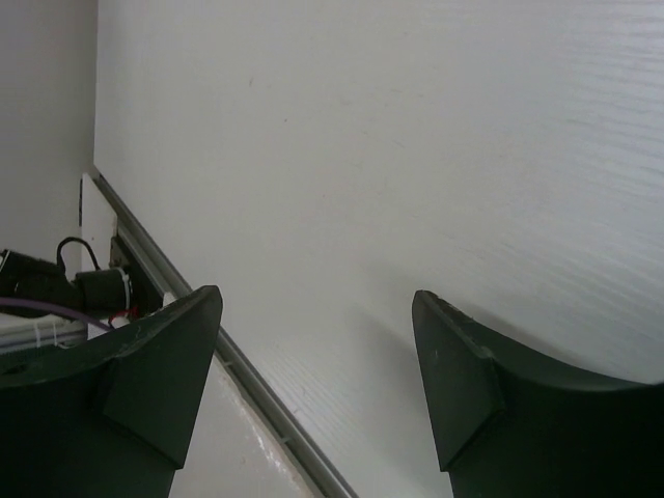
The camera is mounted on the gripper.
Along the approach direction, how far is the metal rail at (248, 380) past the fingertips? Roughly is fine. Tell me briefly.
Roughly 5 cm.

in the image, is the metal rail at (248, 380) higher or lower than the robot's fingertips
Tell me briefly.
The metal rail at (248, 380) is lower in the image.

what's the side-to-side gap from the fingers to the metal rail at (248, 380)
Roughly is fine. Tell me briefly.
Around 6 cm left.

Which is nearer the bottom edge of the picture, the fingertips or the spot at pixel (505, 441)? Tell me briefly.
The spot at pixel (505, 441) is closer to the bottom edge than the fingertips.

